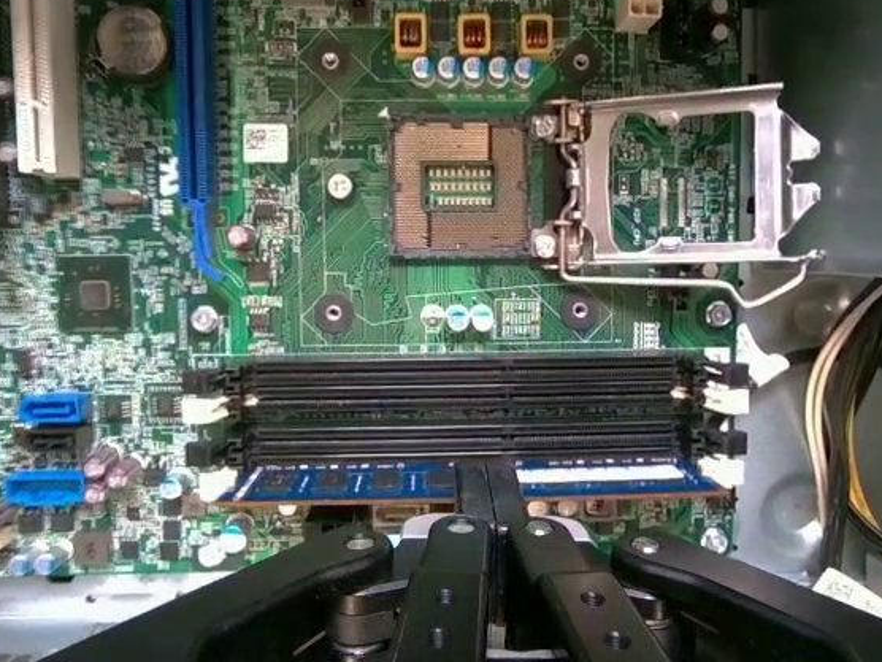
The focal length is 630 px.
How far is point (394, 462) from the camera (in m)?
0.186
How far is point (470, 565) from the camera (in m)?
0.098
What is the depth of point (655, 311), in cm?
19.3
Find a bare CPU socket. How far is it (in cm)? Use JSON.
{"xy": [457, 186], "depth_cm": 18.9}
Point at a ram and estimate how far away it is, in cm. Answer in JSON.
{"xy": [332, 481], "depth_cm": 18.0}
